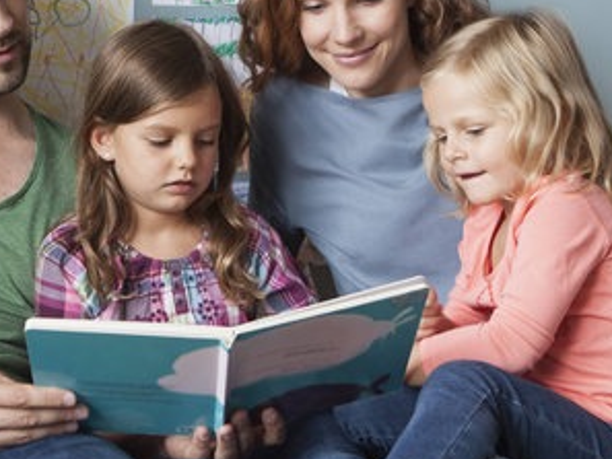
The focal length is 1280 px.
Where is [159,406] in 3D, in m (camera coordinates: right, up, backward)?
(-0.15, -0.19, -1.34)

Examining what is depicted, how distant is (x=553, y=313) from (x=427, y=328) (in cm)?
17

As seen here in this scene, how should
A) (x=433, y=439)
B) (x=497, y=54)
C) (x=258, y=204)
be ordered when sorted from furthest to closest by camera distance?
(x=258, y=204)
(x=497, y=54)
(x=433, y=439)

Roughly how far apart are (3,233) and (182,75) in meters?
0.30

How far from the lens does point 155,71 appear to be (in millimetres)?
1542

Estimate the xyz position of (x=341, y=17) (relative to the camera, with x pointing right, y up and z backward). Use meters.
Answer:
(0.04, 0.28, -1.67)

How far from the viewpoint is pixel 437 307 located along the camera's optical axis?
1.60 meters

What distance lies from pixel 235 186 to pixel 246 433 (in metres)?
0.61

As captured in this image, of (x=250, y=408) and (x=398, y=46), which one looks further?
(x=398, y=46)

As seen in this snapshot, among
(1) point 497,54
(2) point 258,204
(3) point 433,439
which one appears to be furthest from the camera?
(2) point 258,204

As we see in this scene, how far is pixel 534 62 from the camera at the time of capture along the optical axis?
1.54 meters

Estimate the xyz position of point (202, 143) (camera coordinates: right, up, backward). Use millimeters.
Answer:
(-127, 107, -1575)

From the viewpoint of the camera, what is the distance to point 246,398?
1.36 m

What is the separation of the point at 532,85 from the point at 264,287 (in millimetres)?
407

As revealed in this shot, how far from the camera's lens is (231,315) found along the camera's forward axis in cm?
157

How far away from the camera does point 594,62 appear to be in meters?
2.25

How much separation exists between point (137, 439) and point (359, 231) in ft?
1.49

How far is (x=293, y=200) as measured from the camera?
1.83m

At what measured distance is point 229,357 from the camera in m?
1.26

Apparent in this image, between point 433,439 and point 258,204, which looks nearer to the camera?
point 433,439

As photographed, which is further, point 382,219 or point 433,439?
point 382,219

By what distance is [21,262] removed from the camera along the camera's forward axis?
1583 millimetres

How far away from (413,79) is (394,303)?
0.57 m
